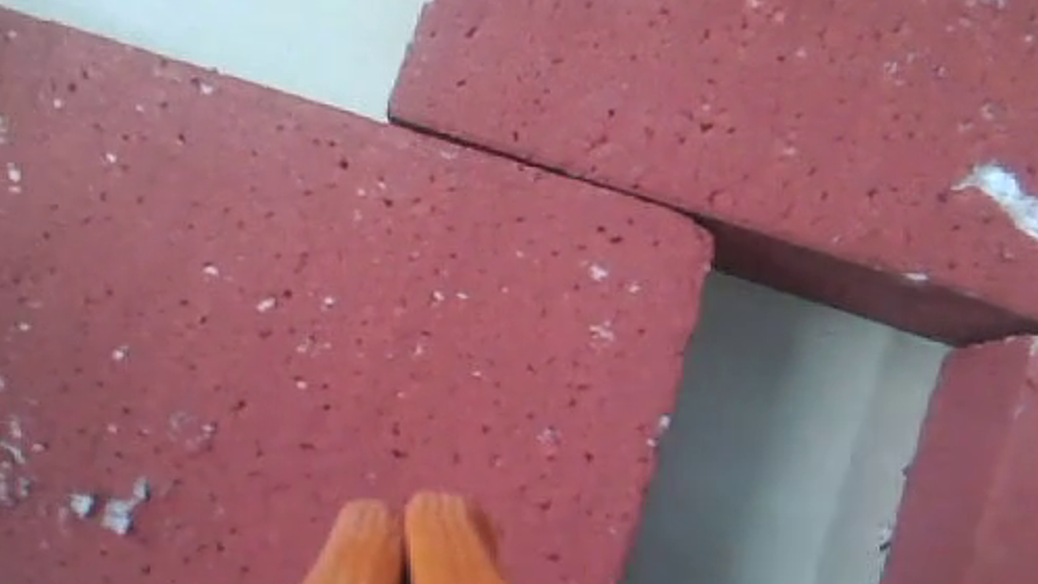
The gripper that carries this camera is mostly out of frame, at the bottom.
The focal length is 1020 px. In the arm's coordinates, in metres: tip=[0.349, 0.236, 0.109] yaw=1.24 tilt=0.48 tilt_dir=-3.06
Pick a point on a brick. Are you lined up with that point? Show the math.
Brick: pixel (784, 42)
Spot straight below the gripper: (483, 504)
Error right in the picture ~ 0.056 m
Error up in the picture ~ 0.089 m
Picture right, in the arm's axes = (cos(yaw), sin(yaw)) = (cos(1.24), sin(1.24)) = (0.325, 0.946)
Picture up, in the arm's axes = (-sin(yaw), cos(yaw)) = (-0.946, 0.325)
Move = error right * picture right + error up * picture up = 0.056 * (0.325, 0.946) + 0.089 * (-0.946, 0.325) = (-0.066, 0.082) m
New position = tip + move = (0.349, 0.236) + (-0.066, 0.082) = (0.283, 0.318) m
Distance to move = sqrt((-0.066)**2 + 0.082**2) = 0.105 m
Lined up (within 0.02 m)? 0.105 >= 0.02, so no
